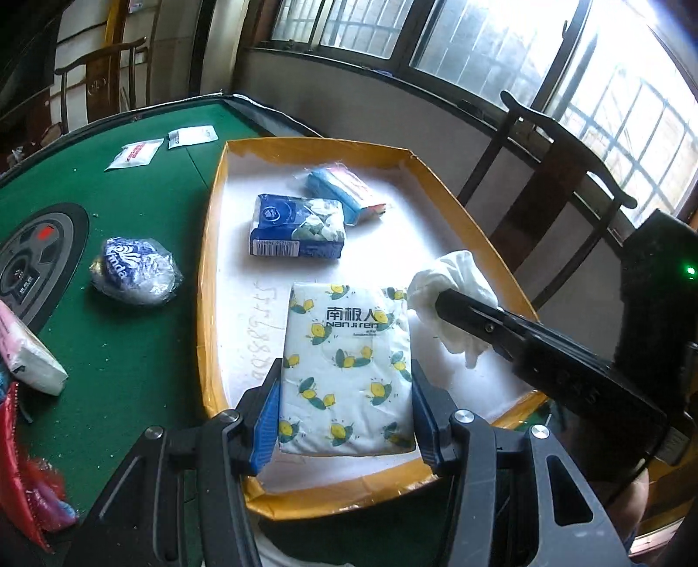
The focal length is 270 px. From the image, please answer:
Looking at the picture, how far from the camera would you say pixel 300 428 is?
0.086m

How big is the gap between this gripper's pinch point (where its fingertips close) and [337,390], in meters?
0.038

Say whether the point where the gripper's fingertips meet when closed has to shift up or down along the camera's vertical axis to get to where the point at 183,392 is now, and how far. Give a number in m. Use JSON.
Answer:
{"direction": "down", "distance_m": 0.025}

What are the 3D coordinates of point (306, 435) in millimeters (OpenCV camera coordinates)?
(-14, 51, 85)

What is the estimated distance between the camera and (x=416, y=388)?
3.58 inches

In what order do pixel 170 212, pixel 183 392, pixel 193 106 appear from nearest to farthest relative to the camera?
pixel 183 392, pixel 170 212, pixel 193 106

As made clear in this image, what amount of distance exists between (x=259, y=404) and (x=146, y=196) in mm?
277

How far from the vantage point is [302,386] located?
9.3 centimetres

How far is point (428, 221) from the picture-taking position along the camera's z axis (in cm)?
28.3

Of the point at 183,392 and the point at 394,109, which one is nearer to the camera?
the point at 183,392

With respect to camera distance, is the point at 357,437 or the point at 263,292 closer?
the point at 357,437

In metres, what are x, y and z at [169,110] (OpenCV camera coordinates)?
(-0.393, -0.407, 0.394)

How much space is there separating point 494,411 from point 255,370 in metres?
0.174

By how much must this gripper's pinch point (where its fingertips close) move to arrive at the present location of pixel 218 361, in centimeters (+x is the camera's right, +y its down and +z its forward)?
(-7.6, 0.6, 1.4)

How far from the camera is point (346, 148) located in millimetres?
295

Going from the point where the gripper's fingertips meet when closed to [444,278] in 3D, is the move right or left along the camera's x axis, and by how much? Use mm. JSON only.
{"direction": "right", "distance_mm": 57}

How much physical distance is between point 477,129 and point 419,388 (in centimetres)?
93.7

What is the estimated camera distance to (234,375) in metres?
0.145

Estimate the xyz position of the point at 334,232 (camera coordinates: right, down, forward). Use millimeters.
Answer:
(-9, -47, 203)

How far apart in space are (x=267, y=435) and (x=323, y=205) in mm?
186

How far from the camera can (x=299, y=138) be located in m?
0.269

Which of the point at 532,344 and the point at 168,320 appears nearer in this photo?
the point at 532,344

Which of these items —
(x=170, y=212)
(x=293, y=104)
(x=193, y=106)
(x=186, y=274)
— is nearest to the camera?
(x=186, y=274)

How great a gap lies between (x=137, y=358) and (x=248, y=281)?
100 mm

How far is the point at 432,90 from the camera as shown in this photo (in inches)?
32.66

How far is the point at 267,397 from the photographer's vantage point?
0.083m

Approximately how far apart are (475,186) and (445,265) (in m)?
0.634
